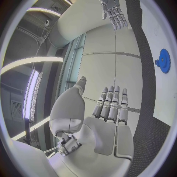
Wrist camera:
Along the camera's viewing axis, the spot at (x=113, y=49) is 0.934 m out.
In this image, the depth of the spot at (x=97, y=48) is roughly 1.100 m.
Seen from the camera, the spot at (x=92, y=34) lies at a depth of 1.231 m.
The distance between the lens and the spot at (x=90, y=81) is 1.064 m.
